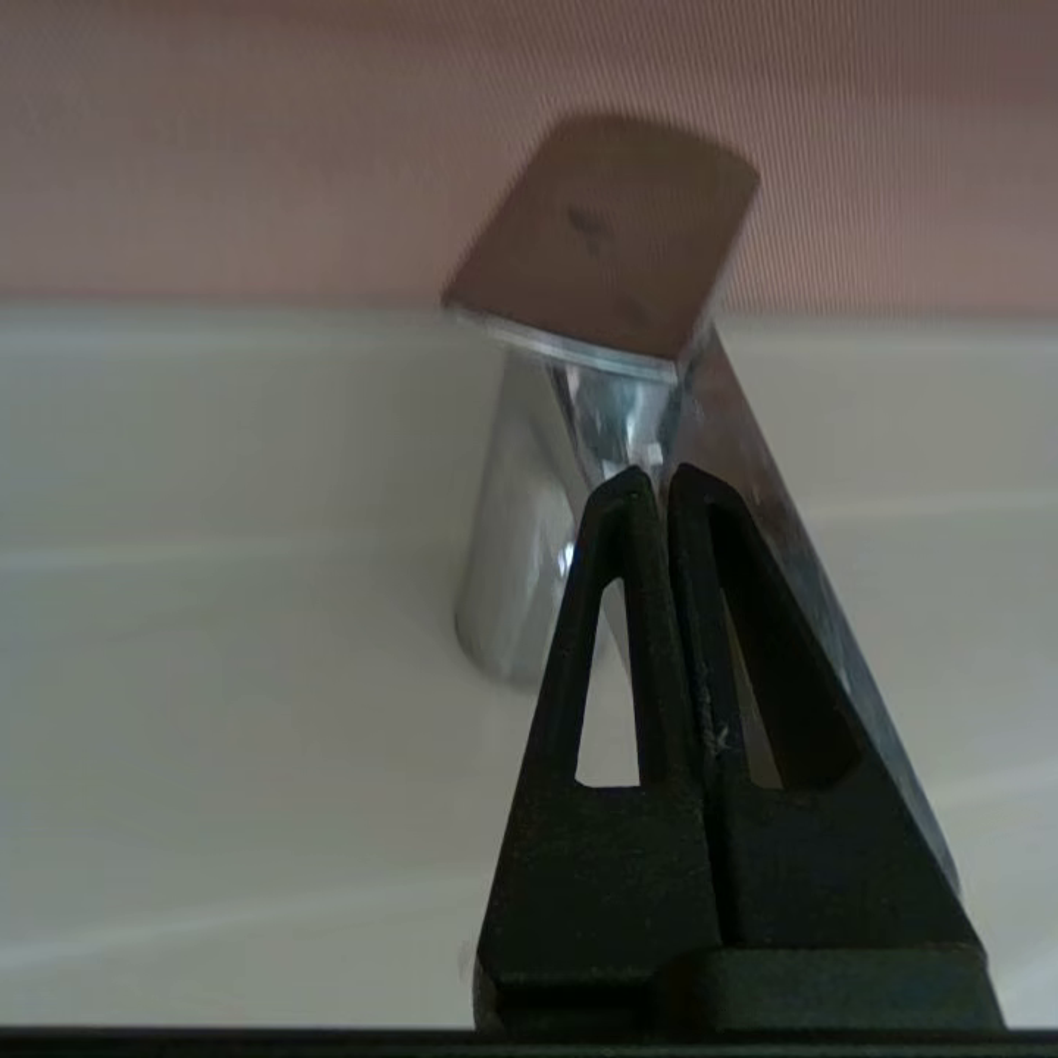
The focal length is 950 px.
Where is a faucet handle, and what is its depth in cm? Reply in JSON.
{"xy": [591, 269], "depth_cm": 14.7}
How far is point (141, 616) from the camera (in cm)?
29.3
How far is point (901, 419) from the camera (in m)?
0.34
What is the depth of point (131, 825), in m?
0.25
